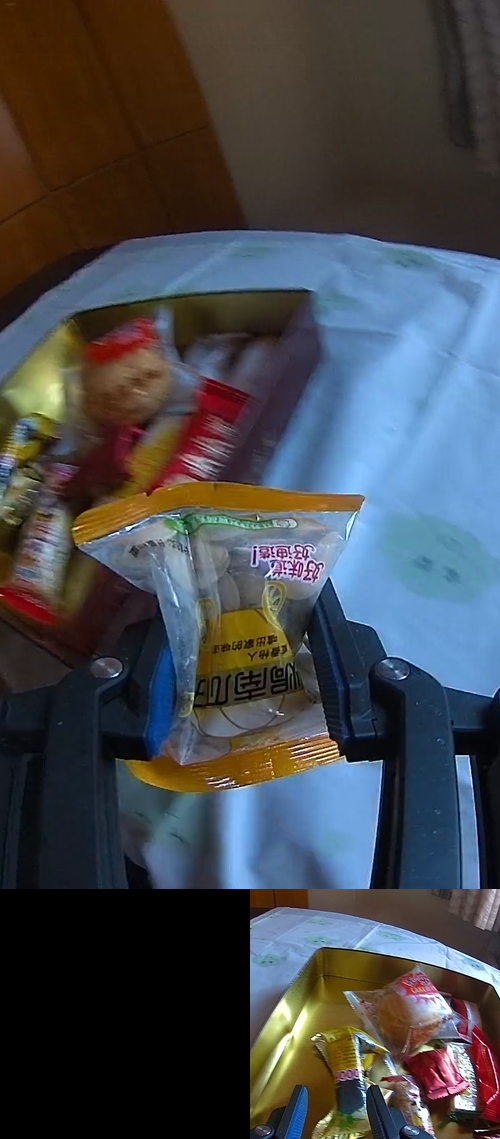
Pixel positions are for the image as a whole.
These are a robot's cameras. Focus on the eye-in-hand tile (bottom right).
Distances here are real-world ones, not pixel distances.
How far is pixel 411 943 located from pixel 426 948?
1.53 inches

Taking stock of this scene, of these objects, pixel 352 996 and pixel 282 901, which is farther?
pixel 282 901

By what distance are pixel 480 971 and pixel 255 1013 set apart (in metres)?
0.460

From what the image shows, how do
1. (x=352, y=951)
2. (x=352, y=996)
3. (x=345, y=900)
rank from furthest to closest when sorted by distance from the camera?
(x=345, y=900) → (x=352, y=951) → (x=352, y=996)

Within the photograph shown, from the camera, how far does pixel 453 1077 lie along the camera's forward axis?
187mm

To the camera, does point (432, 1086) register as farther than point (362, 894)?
No

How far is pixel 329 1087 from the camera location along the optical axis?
194 mm

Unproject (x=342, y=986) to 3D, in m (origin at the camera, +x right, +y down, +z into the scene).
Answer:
(-0.048, -0.041, 0.306)

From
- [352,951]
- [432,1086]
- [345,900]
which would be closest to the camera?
[432,1086]

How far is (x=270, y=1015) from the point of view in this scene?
18.1cm

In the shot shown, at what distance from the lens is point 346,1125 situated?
0.139 meters

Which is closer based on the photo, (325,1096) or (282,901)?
(325,1096)

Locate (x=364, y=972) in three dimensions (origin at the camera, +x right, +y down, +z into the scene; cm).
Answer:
(-1.4, -6.2, 31.0)

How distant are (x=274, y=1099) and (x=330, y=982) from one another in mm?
194

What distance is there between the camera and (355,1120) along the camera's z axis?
141 mm

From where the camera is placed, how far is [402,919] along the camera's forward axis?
1.365 metres

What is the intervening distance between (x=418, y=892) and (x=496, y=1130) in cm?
139.5

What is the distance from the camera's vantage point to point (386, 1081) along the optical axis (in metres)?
0.183

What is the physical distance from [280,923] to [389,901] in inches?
41.65

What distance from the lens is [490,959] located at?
3.681 feet

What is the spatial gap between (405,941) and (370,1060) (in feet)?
1.186

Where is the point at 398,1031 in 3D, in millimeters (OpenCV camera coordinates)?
(25, 18, 216)

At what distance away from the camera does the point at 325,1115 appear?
0.561 feet
